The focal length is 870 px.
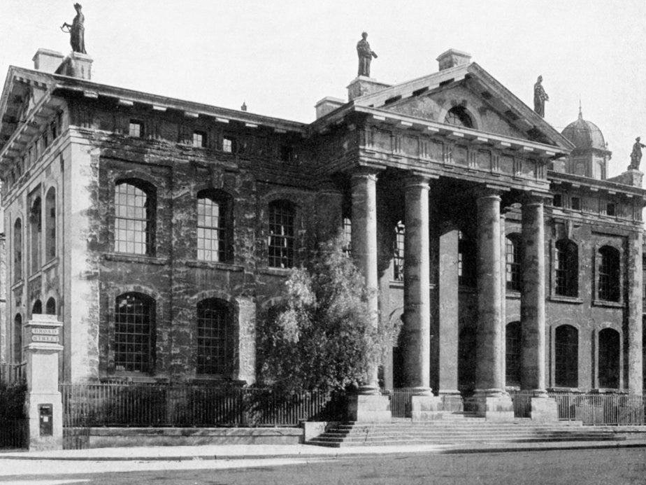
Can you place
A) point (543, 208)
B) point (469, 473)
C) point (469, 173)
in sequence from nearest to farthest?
1. point (469, 473)
2. point (469, 173)
3. point (543, 208)

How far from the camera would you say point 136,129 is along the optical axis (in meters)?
28.2

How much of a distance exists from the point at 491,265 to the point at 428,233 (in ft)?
8.88

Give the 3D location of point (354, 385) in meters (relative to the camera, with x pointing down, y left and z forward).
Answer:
(4.49, -1.00, 27.41)

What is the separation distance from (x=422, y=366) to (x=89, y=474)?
14.2 meters

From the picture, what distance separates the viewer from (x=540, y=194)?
107 feet

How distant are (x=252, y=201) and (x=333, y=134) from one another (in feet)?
12.0

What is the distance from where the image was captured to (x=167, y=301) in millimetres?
28153

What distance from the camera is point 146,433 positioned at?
23.5 m

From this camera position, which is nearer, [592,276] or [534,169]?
[534,169]

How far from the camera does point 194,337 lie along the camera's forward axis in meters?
28.5

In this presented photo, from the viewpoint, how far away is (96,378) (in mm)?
26432

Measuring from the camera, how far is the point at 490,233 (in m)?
31.2

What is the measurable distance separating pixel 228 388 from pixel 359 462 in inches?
301

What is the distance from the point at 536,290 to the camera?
32388 mm

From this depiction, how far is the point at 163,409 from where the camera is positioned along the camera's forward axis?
26.3 m

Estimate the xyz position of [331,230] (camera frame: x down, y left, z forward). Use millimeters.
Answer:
(-422, -309, 30829)

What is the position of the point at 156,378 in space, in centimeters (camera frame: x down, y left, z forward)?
(430, 529, 2755)

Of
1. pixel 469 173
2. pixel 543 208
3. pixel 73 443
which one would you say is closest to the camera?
pixel 73 443

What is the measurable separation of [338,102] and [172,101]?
7264 millimetres

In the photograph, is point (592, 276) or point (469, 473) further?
point (592, 276)

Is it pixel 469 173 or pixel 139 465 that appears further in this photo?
pixel 469 173

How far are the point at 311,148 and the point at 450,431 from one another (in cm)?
1099
